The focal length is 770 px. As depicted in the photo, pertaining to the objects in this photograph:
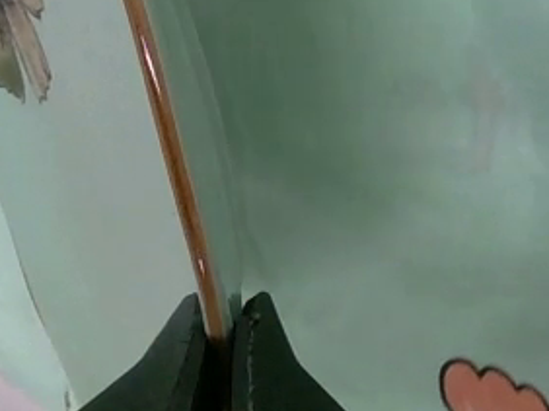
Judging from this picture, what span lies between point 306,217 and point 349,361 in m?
0.046

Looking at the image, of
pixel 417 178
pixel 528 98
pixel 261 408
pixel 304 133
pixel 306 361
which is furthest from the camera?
pixel 306 361

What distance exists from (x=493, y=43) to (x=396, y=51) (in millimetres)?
26

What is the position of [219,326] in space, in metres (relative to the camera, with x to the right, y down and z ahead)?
(-0.009, 0.019, 0.122)

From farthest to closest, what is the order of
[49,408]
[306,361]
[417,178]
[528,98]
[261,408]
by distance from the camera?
[49,408]
[306,361]
[417,178]
[528,98]
[261,408]

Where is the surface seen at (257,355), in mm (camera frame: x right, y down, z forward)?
(-2, 21, 107)

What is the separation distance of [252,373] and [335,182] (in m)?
0.120

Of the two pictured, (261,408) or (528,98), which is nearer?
(261,408)

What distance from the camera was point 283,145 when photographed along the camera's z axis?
0.741 feet

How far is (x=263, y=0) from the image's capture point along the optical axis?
0.214 metres

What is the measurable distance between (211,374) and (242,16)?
14.3cm

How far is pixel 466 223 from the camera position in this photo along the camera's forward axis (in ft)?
0.624

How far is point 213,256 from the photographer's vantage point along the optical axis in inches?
4.94

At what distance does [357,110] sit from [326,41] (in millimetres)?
20

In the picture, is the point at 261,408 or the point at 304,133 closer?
the point at 261,408

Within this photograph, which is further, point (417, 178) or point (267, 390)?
point (417, 178)

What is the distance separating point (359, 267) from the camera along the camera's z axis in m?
0.219

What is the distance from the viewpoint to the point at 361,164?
0.207 meters

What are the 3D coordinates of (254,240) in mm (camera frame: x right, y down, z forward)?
(-7, 11, 248)

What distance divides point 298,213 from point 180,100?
0.110 m

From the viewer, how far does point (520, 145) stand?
0.174 metres

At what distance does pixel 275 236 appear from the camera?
240mm

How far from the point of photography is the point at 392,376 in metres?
0.224
